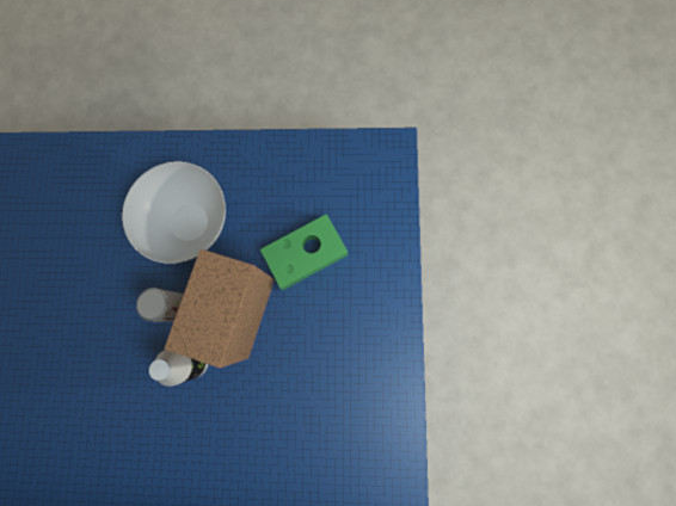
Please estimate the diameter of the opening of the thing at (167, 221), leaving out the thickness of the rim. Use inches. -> 7.2
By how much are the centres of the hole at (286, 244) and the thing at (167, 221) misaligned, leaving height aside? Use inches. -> 8.0
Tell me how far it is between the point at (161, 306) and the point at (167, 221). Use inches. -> 8.5
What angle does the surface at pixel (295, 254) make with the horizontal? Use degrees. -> 1
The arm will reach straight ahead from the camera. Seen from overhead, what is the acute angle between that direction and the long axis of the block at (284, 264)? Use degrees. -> 64
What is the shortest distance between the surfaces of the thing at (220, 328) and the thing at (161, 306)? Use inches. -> 1.7
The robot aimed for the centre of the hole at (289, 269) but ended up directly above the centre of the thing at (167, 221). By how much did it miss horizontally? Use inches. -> 8.9
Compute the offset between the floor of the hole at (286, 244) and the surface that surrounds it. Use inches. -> 0.2
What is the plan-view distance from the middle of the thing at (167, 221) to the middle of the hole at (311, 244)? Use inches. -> 9.8
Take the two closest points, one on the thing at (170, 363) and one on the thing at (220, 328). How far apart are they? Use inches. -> 0.4
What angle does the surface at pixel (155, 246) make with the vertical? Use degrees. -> 35
